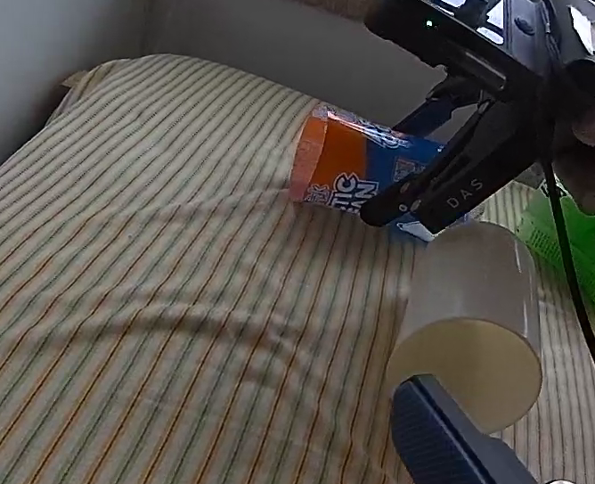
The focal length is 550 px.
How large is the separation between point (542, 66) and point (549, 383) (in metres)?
0.186

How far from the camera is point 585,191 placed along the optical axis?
0.253 metres

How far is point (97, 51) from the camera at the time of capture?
49.7cm

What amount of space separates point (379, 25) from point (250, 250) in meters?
0.138

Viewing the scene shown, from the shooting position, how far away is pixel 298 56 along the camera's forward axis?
0.591 meters

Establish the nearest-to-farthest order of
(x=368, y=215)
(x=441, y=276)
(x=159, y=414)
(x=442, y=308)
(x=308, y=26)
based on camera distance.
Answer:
(x=159, y=414) < (x=442, y=308) < (x=441, y=276) < (x=368, y=215) < (x=308, y=26)

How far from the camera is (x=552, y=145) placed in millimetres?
236

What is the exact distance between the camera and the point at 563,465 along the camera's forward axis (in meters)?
0.257

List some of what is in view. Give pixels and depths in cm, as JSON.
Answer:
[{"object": "green cup", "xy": [594, 254], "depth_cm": 37.3}, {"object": "cream cup", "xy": [469, 334], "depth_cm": 22.3}, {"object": "striped cloth", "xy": [122, 281], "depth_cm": 25.3}]

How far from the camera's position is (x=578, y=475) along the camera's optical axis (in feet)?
0.837

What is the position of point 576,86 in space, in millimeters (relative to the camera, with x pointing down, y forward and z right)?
(-64, 211, 126)

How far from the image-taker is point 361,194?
34.5 centimetres

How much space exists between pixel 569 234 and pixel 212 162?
0.895ft

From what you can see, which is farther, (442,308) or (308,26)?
(308,26)

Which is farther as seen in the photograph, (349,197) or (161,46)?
(161,46)

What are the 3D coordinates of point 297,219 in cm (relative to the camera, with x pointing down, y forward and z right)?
(-1.4, 34.2, 0.0)

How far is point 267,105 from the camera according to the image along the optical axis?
46.1 centimetres

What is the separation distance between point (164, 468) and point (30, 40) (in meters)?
0.345
